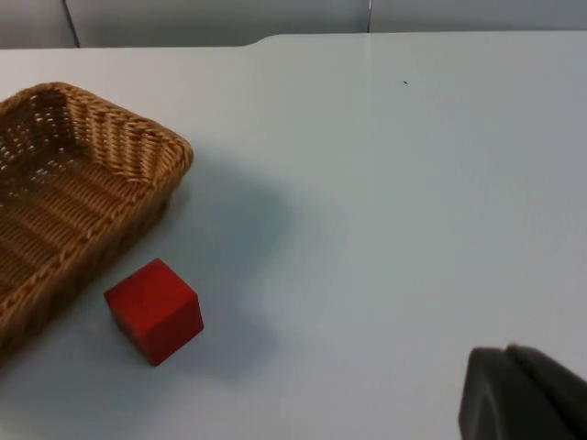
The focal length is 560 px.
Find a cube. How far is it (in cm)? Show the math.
Position in the image: (154, 311)
Edges: (130, 275), (184, 344)
Apparent span = √((184 - 130)² + (344 - 275)²) = 88 px
Physical span ≈ 6.9 cm
Distance from the camera = focal length · physical span / apparent span = 560 · 6.9 / 88 = 43.9 cm
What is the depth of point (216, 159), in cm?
59.9
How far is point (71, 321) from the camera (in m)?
0.467
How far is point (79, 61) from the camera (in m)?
0.717
